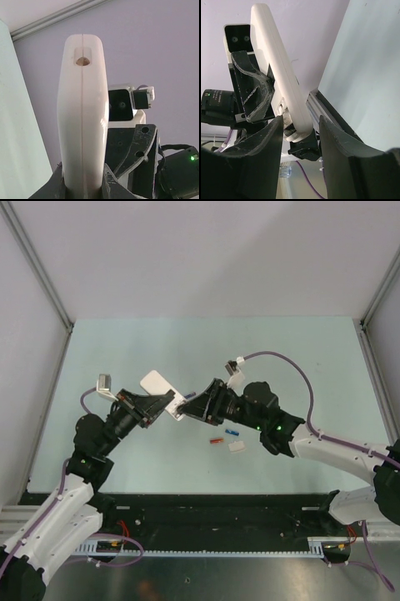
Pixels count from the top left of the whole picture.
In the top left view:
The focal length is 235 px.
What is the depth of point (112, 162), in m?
0.226
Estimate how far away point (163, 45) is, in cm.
81.8
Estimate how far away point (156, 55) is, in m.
0.823
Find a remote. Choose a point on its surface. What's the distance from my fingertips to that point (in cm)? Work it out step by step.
Where the fingertips would meet: pixel (84, 161), depth ≈ 14.9 cm
Remote: pixel (83, 107), depth ≈ 7.8 cm
Forward = object depth − fingertip depth = 7.8 − 14.9 = -7.1 cm
Right of the fingertips ≈ 0.0 cm
Down from the fingertips ≈ -2.6 cm
Straight-line distance = √(forward² + right² + down²) = √((-7.1)² + 0.0² + (-2.6)²) = 7.6 cm
